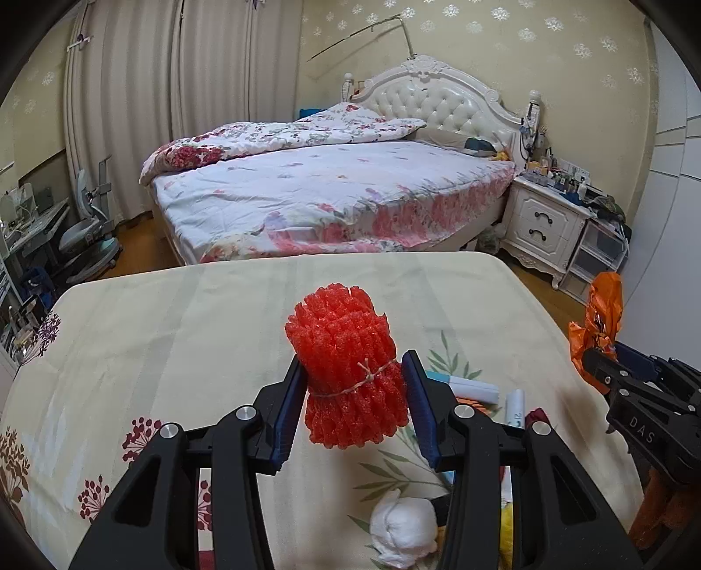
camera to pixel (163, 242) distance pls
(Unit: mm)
1629 mm.
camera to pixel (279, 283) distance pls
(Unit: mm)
303 mm.
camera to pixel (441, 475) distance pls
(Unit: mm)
150 mm.
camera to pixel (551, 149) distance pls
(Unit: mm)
1297 mm.
